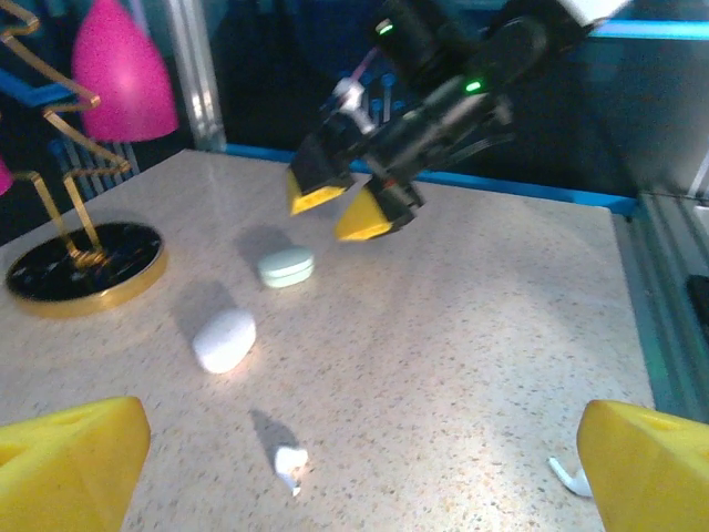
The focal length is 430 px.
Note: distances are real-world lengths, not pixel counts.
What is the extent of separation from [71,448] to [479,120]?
14.41 inches

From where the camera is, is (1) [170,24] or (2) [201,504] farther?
(1) [170,24]

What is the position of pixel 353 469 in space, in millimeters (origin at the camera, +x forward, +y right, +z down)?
(287, 0, 136)

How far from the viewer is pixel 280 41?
684 millimetres

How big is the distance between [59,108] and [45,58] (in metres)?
0.238

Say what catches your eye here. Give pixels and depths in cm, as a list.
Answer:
- closed mint case (287, 266): 43.7 cm
- closed white case (224, 339): 35.1 cm

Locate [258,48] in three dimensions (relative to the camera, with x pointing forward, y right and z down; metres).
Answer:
(0.704, -0.157, -0.357)

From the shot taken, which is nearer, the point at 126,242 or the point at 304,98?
the point at 126,242

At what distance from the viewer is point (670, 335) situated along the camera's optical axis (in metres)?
0.393

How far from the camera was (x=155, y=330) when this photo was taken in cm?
39.8

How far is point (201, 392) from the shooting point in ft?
1.115

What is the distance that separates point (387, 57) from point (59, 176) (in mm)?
480

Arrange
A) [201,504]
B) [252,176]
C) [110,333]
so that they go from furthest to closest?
[252,176] > [110,333] > [201,504]

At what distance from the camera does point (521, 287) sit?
17.37 inches

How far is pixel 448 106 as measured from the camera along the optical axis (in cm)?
35.9

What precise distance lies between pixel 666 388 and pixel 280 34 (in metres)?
0.680

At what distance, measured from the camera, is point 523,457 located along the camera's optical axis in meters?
0.291

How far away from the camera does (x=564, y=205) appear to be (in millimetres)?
584
